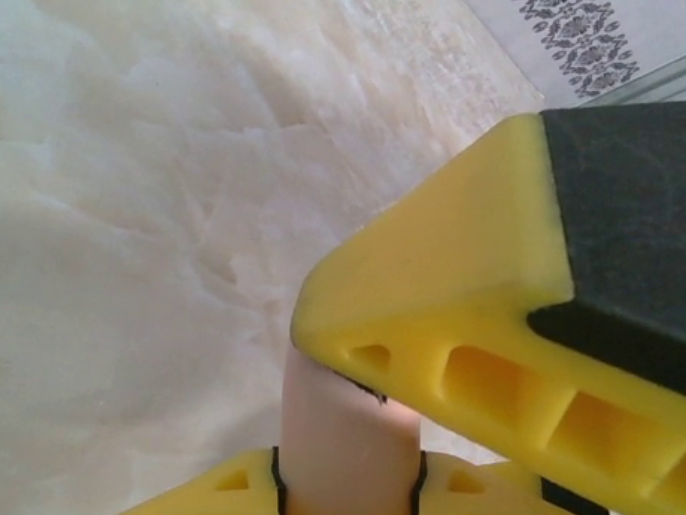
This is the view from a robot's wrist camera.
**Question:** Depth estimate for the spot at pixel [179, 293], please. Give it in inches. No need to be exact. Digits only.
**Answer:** 6

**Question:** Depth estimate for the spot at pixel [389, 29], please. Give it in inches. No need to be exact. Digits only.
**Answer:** 14

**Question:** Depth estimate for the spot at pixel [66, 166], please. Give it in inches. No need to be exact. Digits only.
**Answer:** 5

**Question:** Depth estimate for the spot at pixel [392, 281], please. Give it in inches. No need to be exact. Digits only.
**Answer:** 3

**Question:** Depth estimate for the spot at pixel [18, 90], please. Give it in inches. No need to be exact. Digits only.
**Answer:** 5

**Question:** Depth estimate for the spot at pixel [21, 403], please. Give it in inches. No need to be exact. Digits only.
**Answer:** 4

